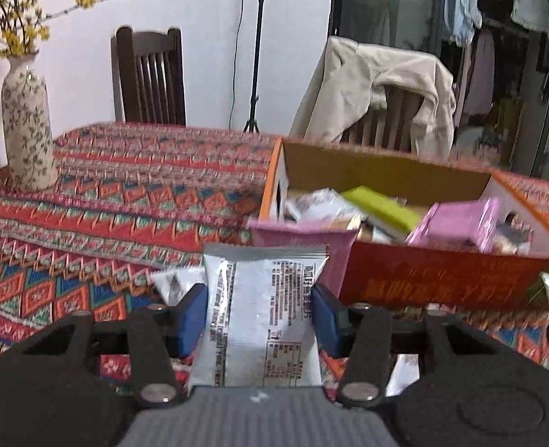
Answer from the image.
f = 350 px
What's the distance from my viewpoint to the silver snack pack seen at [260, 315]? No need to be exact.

14 cm.

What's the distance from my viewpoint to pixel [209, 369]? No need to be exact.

13 cm.

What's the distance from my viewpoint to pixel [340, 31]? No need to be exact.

175 cm.

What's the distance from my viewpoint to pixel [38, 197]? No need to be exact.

38 cm.

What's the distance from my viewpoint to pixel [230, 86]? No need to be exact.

172 cm.

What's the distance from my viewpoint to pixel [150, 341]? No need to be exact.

8 cm.

